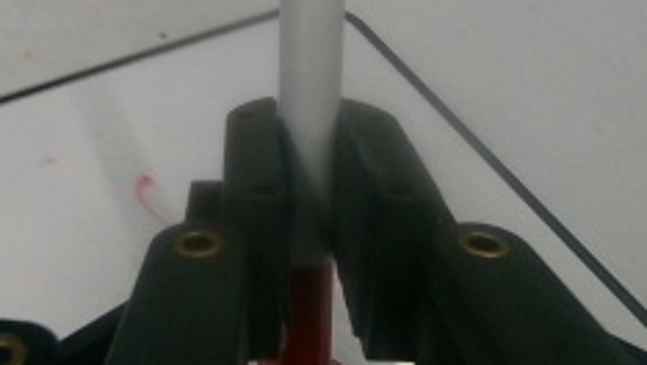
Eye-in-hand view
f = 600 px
1. How much greater is the camera distance to the point at (67, 109) than to the point at (269, 283)?
8.6 cm
2. I'd like to know the distance between the point at (269, 283) and the point at (570, 51).
16.5 cm
3. Between the point at (67, 109) and the point at (189, 136), how far is it?
3.7 cm
4. camera to the point at (499, 288) distance pls
6.7 cm
5. Give me the depth of the point at (189, 136).
16.4 cm
